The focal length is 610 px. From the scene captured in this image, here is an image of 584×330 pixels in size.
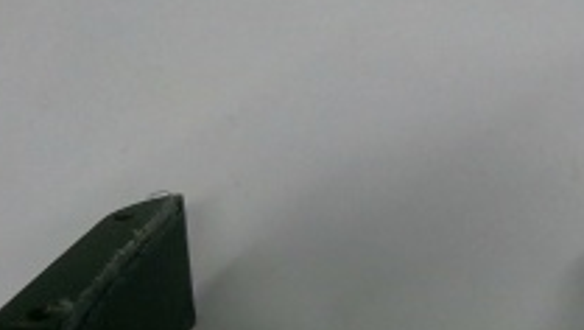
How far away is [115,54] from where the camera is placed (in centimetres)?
14.3

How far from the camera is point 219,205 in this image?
121mm

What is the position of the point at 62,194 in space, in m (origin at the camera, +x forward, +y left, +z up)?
(0.126, 0.045, -0.006)

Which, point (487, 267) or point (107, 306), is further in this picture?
point (487, 267)

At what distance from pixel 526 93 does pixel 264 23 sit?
61 millimetres

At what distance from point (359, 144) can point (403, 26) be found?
3.3cm

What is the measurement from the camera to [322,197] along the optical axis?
4.70 inches

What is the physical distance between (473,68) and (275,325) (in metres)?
0.07

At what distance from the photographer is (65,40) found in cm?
14.6

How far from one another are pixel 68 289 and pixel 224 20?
0.09 meters

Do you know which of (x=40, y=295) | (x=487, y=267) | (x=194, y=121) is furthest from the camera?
(x=194, y=121)

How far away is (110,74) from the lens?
0.460 ft

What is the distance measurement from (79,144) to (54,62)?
23 mm

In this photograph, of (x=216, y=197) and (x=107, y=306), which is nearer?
(x=107, y=306)

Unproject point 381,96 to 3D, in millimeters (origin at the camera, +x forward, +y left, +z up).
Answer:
(129, -19, 15)

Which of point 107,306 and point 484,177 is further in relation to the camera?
point 484,177

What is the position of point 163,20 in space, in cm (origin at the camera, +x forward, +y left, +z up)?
(14.6, 2.9, 3.3)

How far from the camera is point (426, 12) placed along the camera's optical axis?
139 mm

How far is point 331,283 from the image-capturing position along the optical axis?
0.362ft

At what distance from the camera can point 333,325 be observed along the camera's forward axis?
10.7 cm

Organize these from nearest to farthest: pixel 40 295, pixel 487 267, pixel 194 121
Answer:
1. pixel 40 295
2. pixel 487 267
3. pixel 194 121

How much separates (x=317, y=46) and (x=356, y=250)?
0.163ft

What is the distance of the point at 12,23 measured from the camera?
150 mm
